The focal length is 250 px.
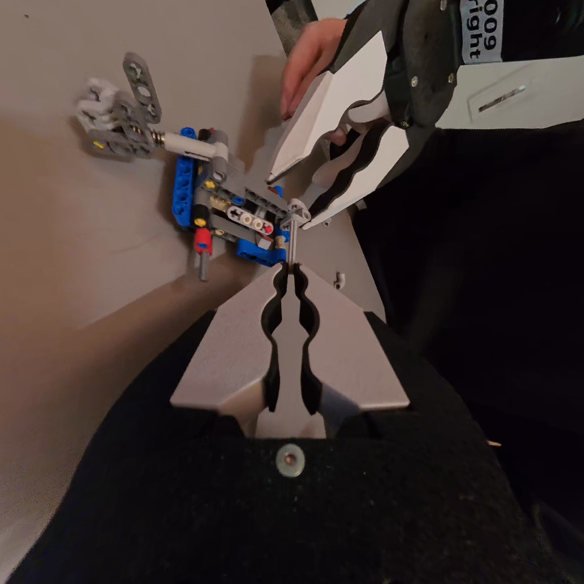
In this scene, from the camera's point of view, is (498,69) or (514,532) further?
(498,69)

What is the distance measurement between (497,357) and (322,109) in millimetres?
317

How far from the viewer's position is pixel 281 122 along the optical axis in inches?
8.70

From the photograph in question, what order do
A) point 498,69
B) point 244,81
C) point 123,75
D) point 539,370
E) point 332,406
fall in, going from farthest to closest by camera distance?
1. point 498,69
2. point 539,370
3. point 244,81
4. point 123,75
5. point 332,406

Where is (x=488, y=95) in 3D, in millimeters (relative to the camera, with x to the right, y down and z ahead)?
(2534, -2546, 3167)

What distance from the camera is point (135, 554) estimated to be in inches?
1.52

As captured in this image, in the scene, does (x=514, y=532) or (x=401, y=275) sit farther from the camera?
(x=401, y=275)

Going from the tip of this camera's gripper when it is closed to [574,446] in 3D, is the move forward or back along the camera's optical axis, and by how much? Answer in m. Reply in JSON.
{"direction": "forward", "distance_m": 0.083}

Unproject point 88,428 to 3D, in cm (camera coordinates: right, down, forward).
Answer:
(-8.0, 5.4, 9.7)

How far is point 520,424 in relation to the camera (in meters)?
0.269

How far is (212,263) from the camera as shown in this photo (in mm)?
149

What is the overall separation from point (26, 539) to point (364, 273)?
1.030ft

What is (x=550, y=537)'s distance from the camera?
233 millimetres

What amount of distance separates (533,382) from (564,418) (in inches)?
1.41

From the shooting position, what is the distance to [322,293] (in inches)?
4.24

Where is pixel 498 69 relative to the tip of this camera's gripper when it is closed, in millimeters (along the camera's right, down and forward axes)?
(2393, -2558, 2684)

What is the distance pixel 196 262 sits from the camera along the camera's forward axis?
5.54 inches

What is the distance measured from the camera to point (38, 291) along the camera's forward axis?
91mm

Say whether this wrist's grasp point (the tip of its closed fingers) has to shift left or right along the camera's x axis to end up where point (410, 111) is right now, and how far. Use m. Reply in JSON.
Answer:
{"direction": "right", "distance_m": 0.082}

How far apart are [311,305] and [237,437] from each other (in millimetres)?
56

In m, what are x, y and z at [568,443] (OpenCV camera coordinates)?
(0.269, 0.147, 0.239)

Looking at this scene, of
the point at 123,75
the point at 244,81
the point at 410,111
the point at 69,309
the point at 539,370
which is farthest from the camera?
the point at 539,370

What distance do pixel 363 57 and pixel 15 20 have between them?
0.514ft

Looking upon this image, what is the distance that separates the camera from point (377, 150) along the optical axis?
6.60 inches

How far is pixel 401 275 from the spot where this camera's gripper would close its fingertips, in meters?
0.257

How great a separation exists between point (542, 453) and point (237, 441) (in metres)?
0.362

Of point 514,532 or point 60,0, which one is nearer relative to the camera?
point 514,532
